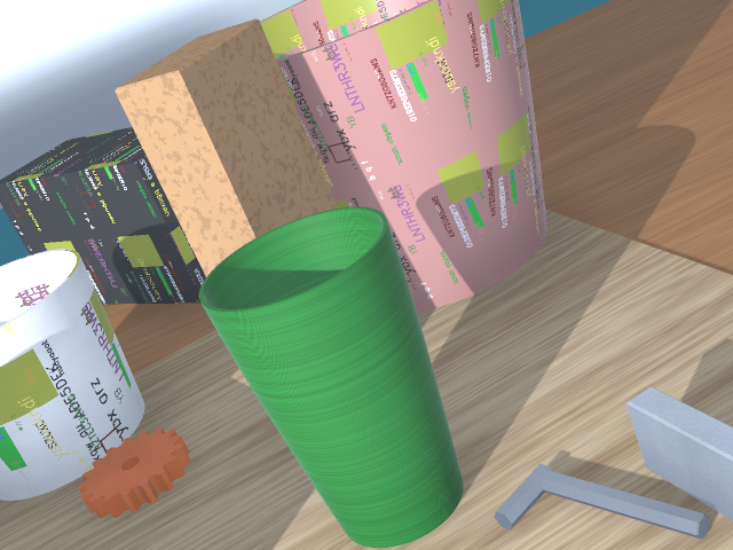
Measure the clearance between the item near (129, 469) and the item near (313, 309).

92 mm

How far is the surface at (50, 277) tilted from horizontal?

86°

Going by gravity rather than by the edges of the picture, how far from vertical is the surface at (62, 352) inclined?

5°

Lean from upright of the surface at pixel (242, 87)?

0°

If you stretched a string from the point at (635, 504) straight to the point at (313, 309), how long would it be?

116 mm

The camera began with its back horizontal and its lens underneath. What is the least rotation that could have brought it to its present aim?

67°

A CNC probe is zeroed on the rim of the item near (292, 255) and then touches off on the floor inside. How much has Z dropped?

101 mm

